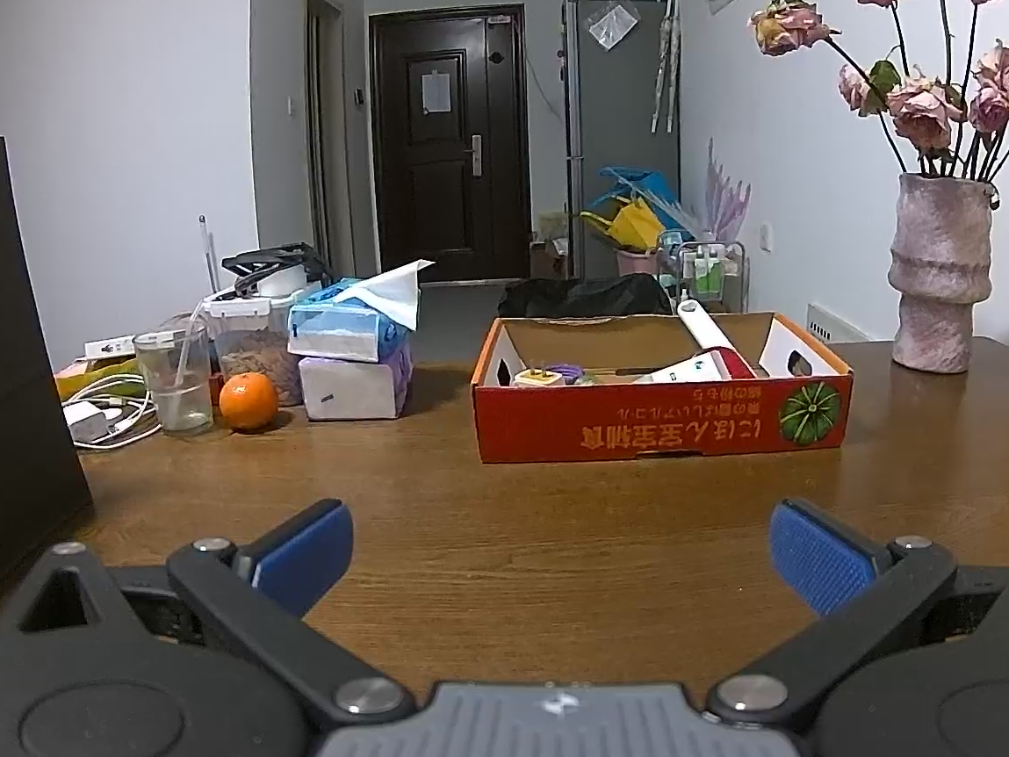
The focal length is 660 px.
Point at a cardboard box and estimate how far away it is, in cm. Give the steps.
Location: (797, 408)
Edges: (471, 392), (852, 382)
Apparent span = √((852 − 471)² + (392 − 382)²) = 381 px
True span ≈ 32.3 cm
Distance = focal length × true span ÷ apparent span = 660 × 32.3 ÷ 381 = 56.0 cm
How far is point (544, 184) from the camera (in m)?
4.85
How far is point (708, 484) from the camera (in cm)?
50.3
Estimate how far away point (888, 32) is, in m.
1.16
